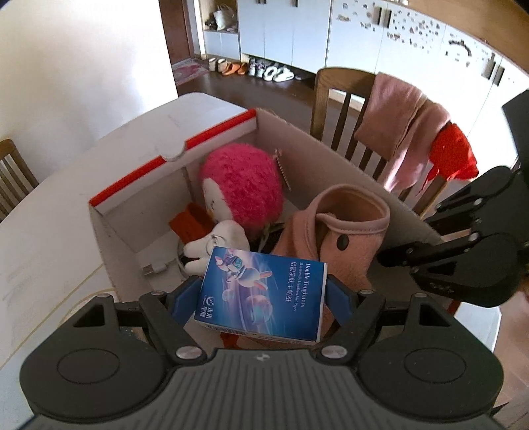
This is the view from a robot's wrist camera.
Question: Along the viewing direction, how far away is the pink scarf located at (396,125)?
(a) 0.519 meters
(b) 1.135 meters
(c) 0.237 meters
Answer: a

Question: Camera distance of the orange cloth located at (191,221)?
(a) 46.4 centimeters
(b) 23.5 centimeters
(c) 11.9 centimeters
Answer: b

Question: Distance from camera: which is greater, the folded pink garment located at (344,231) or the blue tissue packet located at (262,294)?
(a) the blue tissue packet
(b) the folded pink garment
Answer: b

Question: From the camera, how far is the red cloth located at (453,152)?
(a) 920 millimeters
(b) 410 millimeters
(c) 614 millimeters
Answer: b

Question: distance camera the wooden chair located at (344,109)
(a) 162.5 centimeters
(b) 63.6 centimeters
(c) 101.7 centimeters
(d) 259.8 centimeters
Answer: b

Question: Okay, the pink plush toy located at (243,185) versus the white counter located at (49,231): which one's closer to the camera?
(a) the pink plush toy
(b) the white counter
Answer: a

